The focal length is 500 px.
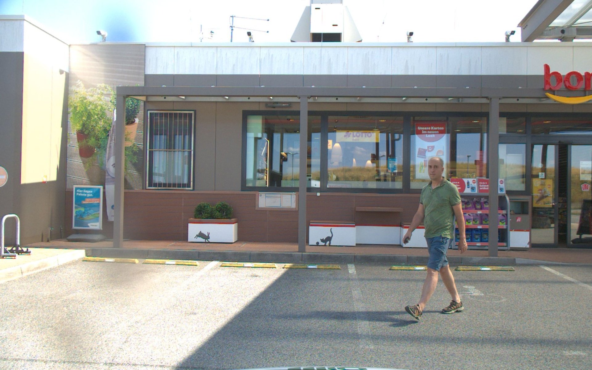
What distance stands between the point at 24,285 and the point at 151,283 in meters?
1.73

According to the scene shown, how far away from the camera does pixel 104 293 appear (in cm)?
690

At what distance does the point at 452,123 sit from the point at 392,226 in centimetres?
435

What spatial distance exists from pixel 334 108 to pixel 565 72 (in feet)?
17.0

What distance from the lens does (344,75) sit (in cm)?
1129

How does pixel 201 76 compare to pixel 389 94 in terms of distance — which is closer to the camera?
pixel 389 94

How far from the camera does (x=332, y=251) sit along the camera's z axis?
32.1 feet

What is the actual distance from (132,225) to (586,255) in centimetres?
973

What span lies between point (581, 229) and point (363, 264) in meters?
7.19

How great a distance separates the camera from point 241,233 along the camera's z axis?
1129 cm

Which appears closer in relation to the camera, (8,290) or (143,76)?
(8,290)

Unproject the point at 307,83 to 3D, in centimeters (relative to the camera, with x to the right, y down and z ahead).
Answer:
(14, -214, 1138)

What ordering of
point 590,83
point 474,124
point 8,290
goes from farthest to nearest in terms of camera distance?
point 474,124
point 590,83
point 8,290

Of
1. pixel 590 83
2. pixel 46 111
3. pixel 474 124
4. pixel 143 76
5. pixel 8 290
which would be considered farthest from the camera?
pixel 474 124

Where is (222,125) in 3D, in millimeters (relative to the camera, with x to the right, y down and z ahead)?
(-1800, -1225, 11437)

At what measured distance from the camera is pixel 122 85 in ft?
32.8

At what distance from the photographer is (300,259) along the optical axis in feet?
30.9

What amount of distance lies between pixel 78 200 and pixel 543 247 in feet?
33.6

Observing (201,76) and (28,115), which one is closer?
(28,115)

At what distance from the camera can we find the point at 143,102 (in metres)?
11.5

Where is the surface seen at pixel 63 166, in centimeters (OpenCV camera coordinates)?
(-542, -35, 1136)

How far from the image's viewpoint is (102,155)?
1151 cm

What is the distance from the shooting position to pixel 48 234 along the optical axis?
35.3 ft
